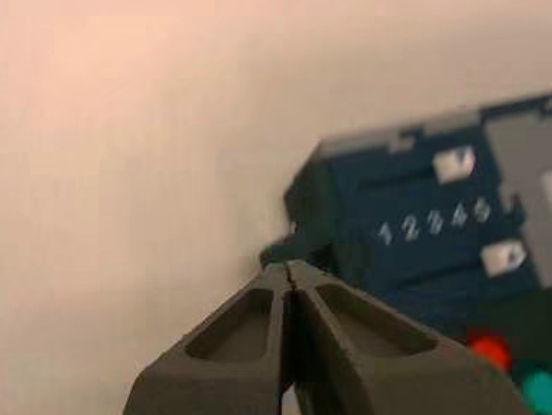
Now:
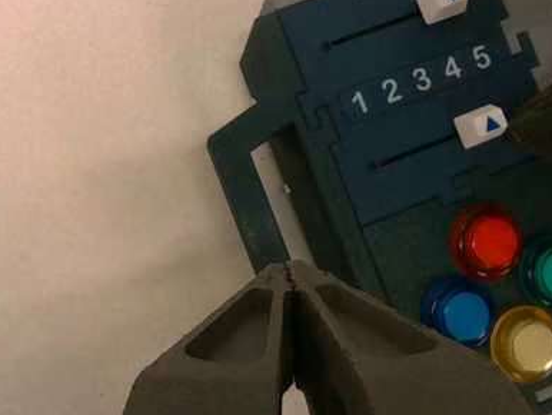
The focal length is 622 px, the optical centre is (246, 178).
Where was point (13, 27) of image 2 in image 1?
[102, 145]
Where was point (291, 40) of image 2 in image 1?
[334, 177]
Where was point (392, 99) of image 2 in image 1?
[410, 236]
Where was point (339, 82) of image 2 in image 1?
[370, 216]
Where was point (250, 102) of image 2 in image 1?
[293, 227]
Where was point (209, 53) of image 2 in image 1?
[258, 185]
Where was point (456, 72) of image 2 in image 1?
[461, 220]
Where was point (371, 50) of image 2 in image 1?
[396, 195]
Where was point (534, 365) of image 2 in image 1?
out of view
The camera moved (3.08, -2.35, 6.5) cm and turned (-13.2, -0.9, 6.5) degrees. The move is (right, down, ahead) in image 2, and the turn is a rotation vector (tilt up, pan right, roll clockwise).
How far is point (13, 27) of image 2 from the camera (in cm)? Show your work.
Match in image 1: (102, 145)
Lens distortion: small
With the camera's turn undone = (102, 145) rotated by (13.2, 0.9, -6.5) degrees = (96, 14)
Parallax in x = 96 - 13 = 83 px
Pixels from centre = 96 - 246 = -150 px
Depth = (focal length * move right - pixels from centre * move ahead) / parallax = (622 * 3.08 - (-150) * 6.5) / 83 = (1915.76 - (-975)) / 83 = 2890.76 / 83 = 34.8 cm
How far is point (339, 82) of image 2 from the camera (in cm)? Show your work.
Match in image 1: (370, 216)
Lens distortion: small
With the camera's turn undone = (370, 216) rotated by (13.2, 0.9, -6.5) degrees = (378, 57)
Parallax in x = 378 - 339 = 39 px
Pixels from centre = 378 - 246 = 132 px
Depth = (focal length * move right - pixels from centre * move ahead) / parallax = (622 * 3.08 - 132 * 6.5) / 39 = (1915.76 - 858) / 39 = 1057.76 / 39 = 27.1 cm
